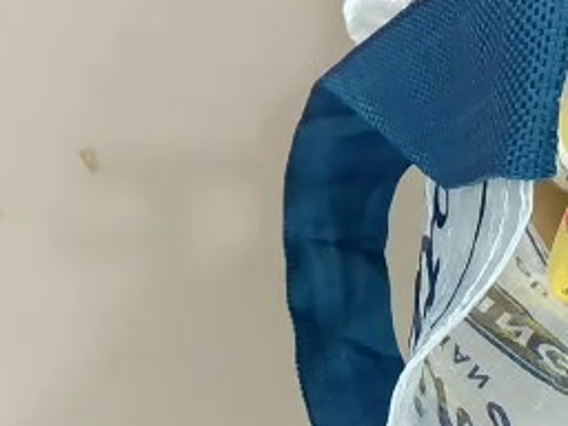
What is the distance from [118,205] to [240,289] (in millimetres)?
69

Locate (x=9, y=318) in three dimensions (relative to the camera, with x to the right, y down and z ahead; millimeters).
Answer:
(-133, 48, 371)

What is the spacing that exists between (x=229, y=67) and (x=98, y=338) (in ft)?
0.46

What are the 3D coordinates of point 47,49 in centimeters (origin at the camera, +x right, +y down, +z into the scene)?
(-11.2, -7.7, 36.6)

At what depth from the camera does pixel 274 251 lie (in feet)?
1.21

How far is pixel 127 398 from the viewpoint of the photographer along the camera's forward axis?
372 millimetres

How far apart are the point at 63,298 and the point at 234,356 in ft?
0.28

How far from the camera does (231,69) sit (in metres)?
0.37

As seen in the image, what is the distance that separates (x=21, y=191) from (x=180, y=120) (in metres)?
0.08

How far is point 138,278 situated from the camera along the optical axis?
0.37 meters

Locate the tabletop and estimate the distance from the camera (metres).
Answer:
(14, 298), 0.370 metres

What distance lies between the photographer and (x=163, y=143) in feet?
1.20

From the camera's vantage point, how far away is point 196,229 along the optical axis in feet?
1.21

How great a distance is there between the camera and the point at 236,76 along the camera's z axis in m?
0.37

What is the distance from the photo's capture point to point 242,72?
366 mm

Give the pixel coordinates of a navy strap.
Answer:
(336, 276)
